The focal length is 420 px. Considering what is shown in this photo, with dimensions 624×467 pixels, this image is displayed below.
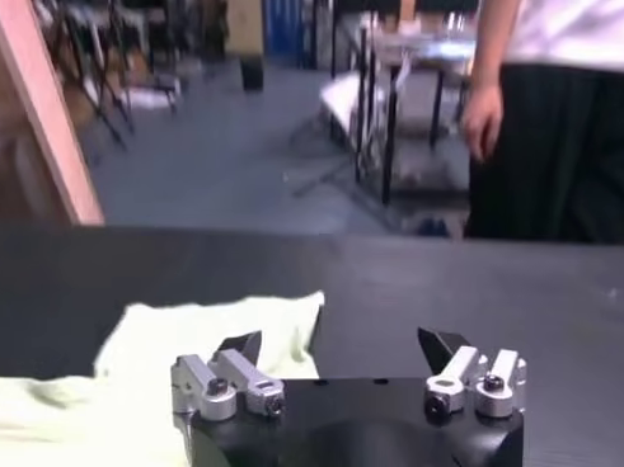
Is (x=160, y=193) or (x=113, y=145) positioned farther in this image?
(x=113, y=145)

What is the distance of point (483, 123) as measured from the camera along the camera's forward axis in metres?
0.795

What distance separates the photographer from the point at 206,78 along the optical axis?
551.1cm

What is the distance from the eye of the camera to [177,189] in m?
2.551

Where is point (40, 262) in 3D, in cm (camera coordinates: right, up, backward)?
(-27.8, -3.0, -43.2)

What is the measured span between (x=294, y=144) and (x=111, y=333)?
3020 mm

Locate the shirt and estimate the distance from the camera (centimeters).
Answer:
(192,336), 32.9 centimeters

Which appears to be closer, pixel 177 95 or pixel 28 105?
pixel 28 105

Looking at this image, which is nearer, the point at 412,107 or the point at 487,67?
the point at 487,67

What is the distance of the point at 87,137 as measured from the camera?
341.4 cm

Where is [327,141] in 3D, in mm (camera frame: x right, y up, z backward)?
(123, 724, -3318)

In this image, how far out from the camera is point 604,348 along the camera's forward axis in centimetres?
31.8

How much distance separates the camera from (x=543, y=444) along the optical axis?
251mm

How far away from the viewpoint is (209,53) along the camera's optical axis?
6.924m

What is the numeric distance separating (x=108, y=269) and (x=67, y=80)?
12.208ft

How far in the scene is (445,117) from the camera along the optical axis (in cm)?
361.7

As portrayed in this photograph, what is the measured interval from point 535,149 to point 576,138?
0.225ft

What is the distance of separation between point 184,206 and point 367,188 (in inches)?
41.90
